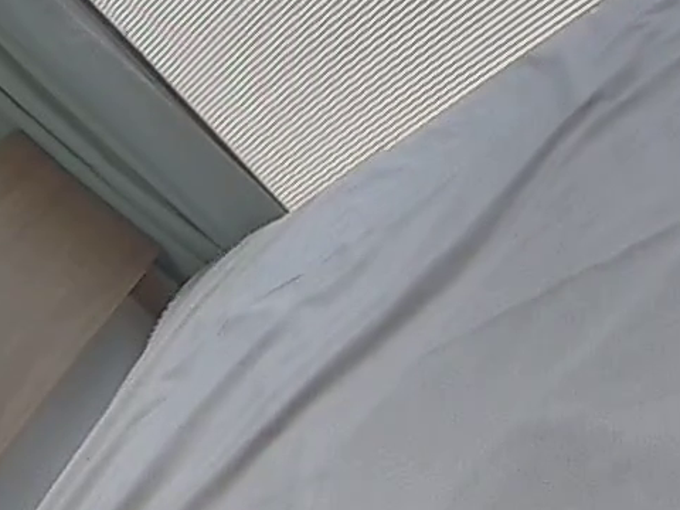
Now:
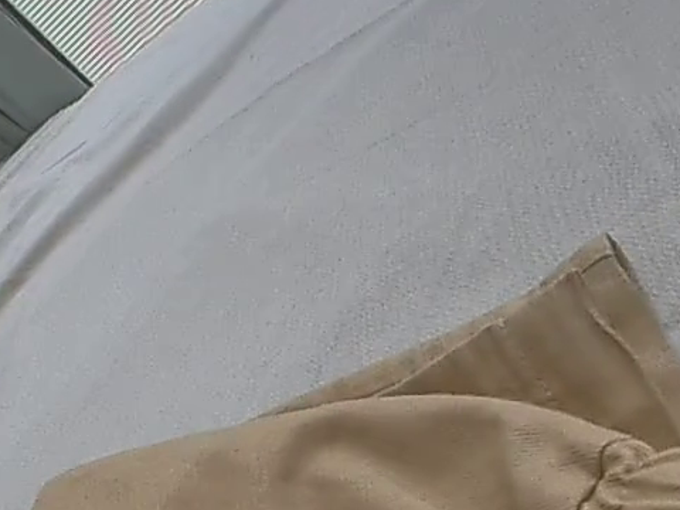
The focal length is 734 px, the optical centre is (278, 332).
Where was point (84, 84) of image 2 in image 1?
[278, 207]
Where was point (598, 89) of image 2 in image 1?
out of view
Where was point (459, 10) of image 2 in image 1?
out of view
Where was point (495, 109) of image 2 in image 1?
out of view
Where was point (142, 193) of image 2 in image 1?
[420, 366]
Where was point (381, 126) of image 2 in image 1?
out of view
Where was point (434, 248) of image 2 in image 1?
out of view
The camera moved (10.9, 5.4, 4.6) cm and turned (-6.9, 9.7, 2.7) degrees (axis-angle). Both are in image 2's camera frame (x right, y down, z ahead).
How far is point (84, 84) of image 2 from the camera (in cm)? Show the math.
Match in image 1: (278, 207)
Lens distortion: too large to triangulate
Depth ≈ 127.0 cm
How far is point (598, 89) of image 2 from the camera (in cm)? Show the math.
Match in image 1: out of view, so can't triangulate
Depth ≈ 22.3 cm
